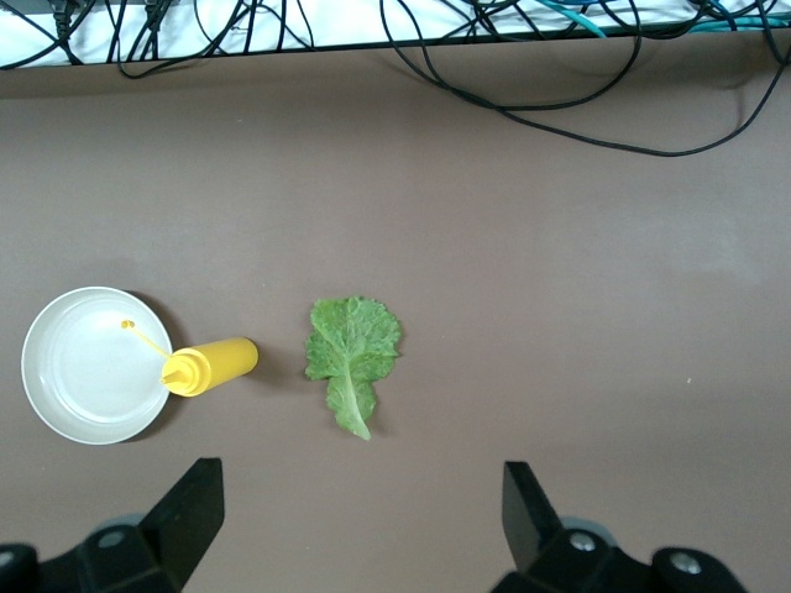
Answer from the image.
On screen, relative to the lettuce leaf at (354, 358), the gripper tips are lower.
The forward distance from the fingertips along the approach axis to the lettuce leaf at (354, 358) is 16.0 inches.
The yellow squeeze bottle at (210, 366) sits 14.0 inches from the gripper's fingertips.
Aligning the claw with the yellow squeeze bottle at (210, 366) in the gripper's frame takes 6.8 inches to the left and 1.7 inches down.
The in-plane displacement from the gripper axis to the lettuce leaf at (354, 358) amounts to 1.5 inches to the left and 2.3 inches down.
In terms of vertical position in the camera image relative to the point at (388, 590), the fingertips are further up.
